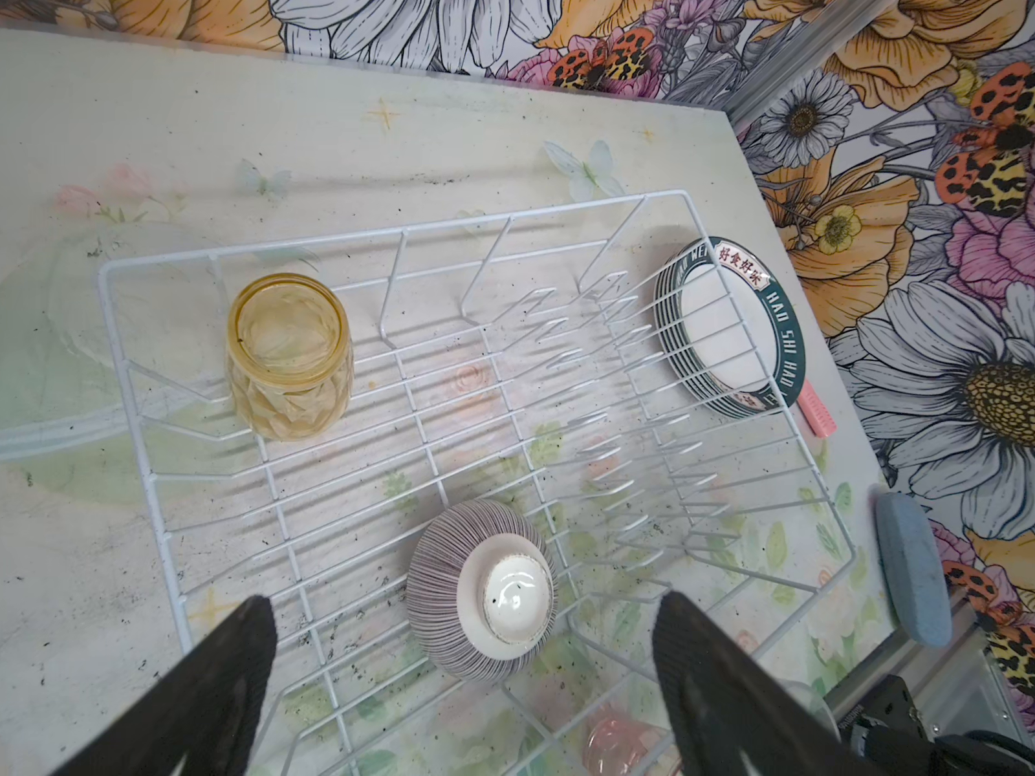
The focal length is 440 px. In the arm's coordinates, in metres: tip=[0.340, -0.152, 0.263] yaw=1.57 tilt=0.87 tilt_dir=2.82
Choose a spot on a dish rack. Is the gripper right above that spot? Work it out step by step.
Dish rack: pixel (365, 456)
Where the gripper would land: (341, 570)
Gap right in the picture: about 0.012 m
Gap up in the picture: about 0.077 m
Picture right, in the arm's axes = (cos(yaw), sin(yaw)) = (cos(1.57), sin(1.57)) = (0.001, 1.000)
Picture up, in the arm's axes = (-sin(yaw), cos(yaw)) = (-1.000, 0.001)
Move = gap right * picture right + gap up * picture up = 0.012 * (0.001, 1.000) + 0.077 * (-1.000, 0.001) = (-0.077, 0.012) m
Goal = tip + move = (0.340, -0.152) + (-0.077, 0.012) = (0.263, -0.140) m
Distance to move = sqrt((-0.077)^2 + 0.012^2) = 0.078 m
Lined up (within 0.02 m)? 0.078 >= 0.02, so no
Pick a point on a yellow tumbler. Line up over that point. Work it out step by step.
Yellow tumbler: pixel (290, 356)
Where the gripper would land: (341, 570)
Gap right in the picture: about -0.047 m
Gap up in the picture: about 0.104 m
Picture right, in the arm's axes = (cos(yaw), sin(yaw)) = (cos(1.57), sin(1.57)) = (0.001, 1.000)
Picture up, in the arm's axes = (-sin(yaw), cos(yaw)) = (-1.000, 0.001)
Move = gap right * picture right + gap up * picture up = -0.047 * (0.001, 1.000) + 0.104 * (-1.000, 0.001) = (-0.104, -0.047) m
Goal = tip + move = (0.340, -0.152) + (-0.104, -0.047) = (0.236, -0.199) m
Distance to move = sqrt((-0.104)^2 + (-0.047)^2) = 0.114 m
Lined up before the move (within 0.02 m)? 0.114 >= 0.02, so no
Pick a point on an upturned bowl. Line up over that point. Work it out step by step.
Upturned bowl: pixel (493, 590)
Where the gripper would land: (341, 570)
Gap right in the picture: about 0.084 m
Gap up in the picture: about -0.009 m
Picture right, in the arm's axes = (cos(yaw), sin(yaw)) = (cos(1.57), sin(1.57)) = (0.001, 1.000)
Picture up, in the arm's axes = (-sin(yaw), cos(yaw)) = (-1.000, 0.001)
Move = gap right * picture right + gap up * picture up = 0.084 * (0.001, 1.000) + (-0.009) * (-1.000, 0.001) = (0.009, 0.084) m
Goal = tip + move = (0.340, -0.152) + (0.009, 0.084) = (0.349, -0.068) m
Distance to move = sqrt(0.009^2 + 0.084^2) = 0.084 m
Lined up before the move (within 0.02 m)? 0.084 >= 0.02, so no
